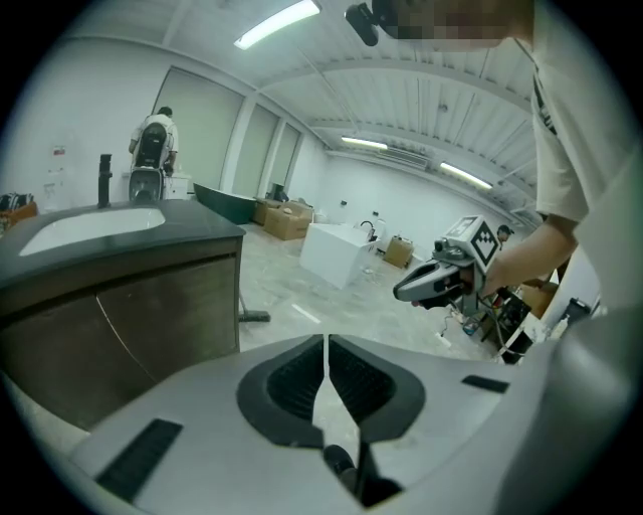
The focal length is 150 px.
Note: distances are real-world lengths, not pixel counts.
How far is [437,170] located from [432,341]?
4484mm

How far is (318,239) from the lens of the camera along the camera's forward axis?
6.156 ft

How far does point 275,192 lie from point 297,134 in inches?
71.51

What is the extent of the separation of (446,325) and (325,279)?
6.309ft

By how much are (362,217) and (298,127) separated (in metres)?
3.248

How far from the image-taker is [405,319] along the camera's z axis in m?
1.654

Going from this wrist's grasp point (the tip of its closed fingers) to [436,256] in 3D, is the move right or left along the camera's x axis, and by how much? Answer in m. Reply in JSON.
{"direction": "right", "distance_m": 0.200}

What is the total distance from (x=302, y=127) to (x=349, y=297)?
4457 millimetres

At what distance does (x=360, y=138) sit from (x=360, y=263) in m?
3.280

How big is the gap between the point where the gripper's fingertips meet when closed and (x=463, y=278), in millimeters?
231

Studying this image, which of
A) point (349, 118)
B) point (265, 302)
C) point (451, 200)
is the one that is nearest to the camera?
point (265, 302)

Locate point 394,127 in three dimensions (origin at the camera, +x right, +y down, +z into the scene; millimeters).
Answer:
(1453, -2795, 2458)

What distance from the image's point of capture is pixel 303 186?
4471 millimetres

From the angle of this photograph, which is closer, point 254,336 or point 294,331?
point 254,336

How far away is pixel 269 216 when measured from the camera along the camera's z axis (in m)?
2.770

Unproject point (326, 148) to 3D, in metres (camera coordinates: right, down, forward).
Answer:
(0.007, -3.733, 4.470)

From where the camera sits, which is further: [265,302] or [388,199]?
[388,199]

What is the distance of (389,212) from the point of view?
4.341 metres

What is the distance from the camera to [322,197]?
17.204 feet

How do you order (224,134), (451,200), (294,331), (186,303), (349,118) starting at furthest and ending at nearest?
1. (451,200)
2. (349,118)
3. (224,134)
4. (294,331)
5. (186,303)

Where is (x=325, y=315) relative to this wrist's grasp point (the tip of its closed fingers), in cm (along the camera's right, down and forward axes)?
(-1.5, 45.8, 121.2)

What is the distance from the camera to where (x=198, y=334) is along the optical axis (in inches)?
14.94

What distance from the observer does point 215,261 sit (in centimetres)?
36.3

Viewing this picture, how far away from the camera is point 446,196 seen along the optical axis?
11.465 feet

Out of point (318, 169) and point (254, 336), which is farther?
point (318, 169)

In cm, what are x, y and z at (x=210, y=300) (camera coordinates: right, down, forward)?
(-35.0, 12.6, 38.9)

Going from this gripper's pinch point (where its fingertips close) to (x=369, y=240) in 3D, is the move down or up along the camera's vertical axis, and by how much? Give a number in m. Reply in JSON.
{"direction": "up", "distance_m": 0.306}
